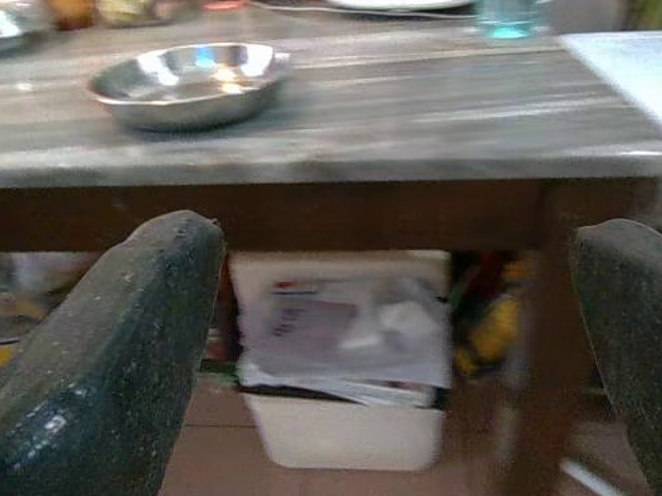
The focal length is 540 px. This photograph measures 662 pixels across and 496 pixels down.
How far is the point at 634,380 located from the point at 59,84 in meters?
0.537

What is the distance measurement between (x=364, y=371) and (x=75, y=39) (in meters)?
0.581

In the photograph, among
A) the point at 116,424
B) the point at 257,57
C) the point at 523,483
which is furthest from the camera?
the point at 523,483

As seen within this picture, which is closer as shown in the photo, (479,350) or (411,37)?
(411,37)

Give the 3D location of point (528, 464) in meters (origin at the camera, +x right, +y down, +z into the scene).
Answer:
(0.199, 0.218, 0.538)

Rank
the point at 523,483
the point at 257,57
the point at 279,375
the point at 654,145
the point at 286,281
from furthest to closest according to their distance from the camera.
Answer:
1. the point at 286,281
2. the point at 279,375
3. the point at 523,483
4. the point at 257,57
5. the point at 654,145

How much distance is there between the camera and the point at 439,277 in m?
0.934

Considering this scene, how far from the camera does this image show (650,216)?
0.344m

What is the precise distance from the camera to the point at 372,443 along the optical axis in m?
0.887

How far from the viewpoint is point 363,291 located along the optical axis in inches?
36.35

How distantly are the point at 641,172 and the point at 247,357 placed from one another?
64.7cm

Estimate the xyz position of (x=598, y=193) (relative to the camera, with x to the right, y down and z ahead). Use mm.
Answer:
(174, -36, 337)

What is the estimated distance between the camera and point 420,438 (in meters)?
0.858

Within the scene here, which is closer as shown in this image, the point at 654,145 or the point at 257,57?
the point at 654,145

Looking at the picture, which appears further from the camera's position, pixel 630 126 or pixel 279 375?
pixel 279 375

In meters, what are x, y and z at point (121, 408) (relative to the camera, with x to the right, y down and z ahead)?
(-0.025, 0.019, 0.066)

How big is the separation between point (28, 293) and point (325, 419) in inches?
25.17

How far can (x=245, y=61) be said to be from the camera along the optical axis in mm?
445

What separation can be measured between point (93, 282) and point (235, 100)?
1.048 feet

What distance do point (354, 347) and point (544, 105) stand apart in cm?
52.7

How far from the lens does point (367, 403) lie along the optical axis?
31.70 inches

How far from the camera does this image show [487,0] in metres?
0.552

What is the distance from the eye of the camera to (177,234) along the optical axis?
88 mm
